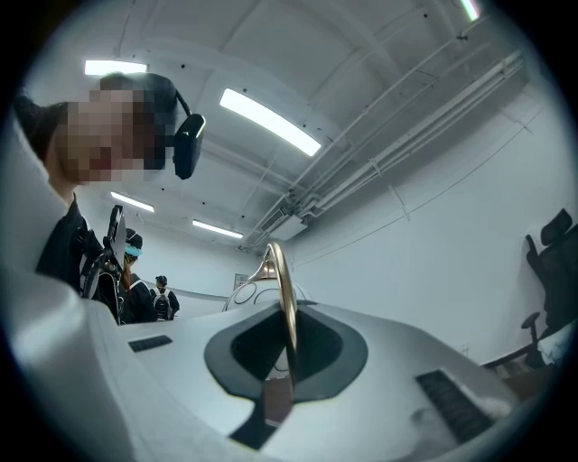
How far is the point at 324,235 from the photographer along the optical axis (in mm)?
2706

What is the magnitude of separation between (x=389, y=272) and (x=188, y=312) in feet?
14.721

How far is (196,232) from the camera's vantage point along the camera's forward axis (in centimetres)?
355.9

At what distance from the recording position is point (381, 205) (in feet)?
6.025

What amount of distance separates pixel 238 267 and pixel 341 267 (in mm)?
3275

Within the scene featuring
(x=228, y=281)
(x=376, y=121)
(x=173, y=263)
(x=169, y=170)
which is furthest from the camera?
(x=228, y=281)

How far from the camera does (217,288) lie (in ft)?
11.408

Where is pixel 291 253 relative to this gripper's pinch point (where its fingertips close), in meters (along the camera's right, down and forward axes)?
(0.050, 0.554, 3.345)

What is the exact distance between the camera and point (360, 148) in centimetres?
172.5

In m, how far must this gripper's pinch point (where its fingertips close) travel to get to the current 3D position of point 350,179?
2.001

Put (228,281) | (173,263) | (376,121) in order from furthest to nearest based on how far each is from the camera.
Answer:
(228,281), (173,263), (376,121)

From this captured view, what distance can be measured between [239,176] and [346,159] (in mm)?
1951

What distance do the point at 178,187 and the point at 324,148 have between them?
3154 mm

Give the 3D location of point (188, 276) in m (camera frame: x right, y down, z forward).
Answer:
(-2.775, 1.290, 3.103)

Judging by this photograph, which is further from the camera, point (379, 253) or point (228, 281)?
point (228, 281)

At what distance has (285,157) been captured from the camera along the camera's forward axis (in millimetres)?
2254

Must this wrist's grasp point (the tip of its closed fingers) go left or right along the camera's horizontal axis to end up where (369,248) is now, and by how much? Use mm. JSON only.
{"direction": "right", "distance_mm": 1203}

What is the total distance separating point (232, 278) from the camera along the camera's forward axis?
3.885 m

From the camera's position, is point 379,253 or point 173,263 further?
point 173,263

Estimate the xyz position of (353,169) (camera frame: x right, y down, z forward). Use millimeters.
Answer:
(1258, -1191, 2394)

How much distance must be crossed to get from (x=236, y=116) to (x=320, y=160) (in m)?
1.585

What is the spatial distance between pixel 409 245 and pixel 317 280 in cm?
169.1

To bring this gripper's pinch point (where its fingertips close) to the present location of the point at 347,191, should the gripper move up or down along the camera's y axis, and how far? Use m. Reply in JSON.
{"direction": "up", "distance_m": 0.637}

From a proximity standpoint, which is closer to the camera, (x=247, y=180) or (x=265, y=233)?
(x=247, y=180)

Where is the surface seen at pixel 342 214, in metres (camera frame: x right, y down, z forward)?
(1.002, -0.289, 2.450)

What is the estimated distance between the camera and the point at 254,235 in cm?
401.7

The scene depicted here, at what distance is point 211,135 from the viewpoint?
178.8 centimetres
